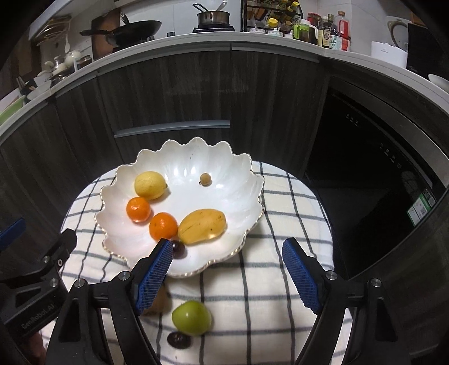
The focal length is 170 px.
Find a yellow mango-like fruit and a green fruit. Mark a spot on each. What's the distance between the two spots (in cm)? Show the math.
Yellow mango-like fruit: pixel (203, 225), depth ≈ 24.6 cm
Green fruit: pixel (192, 318), depth ≈ 15.5 cm
Gap across the image ≈ 9.6 cm
Depth gap = 24.6 − 15.5 = 9.1 cm
Distance = √(gap across the image² + depth gap²) = √(9.6² + 9.1²) = 13.2 cm
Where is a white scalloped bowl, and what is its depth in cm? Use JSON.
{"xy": [234, 191], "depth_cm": 31.9}
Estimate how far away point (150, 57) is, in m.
0.468
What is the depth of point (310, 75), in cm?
52.9
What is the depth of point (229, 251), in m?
0.206
